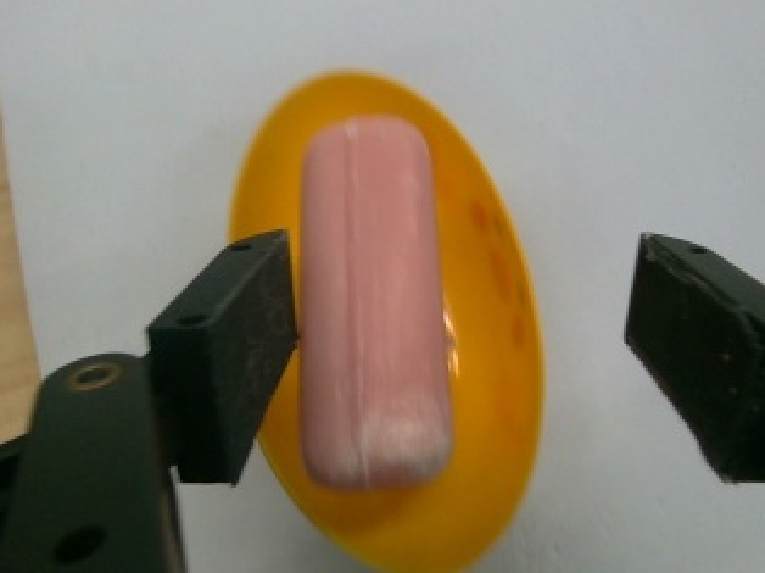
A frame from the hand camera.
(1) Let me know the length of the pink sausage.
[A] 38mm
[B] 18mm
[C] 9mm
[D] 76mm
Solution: [D]
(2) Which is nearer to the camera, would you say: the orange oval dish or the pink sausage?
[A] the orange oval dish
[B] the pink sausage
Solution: [B]
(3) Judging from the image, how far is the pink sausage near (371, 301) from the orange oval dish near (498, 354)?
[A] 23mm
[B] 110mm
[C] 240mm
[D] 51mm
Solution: [D]
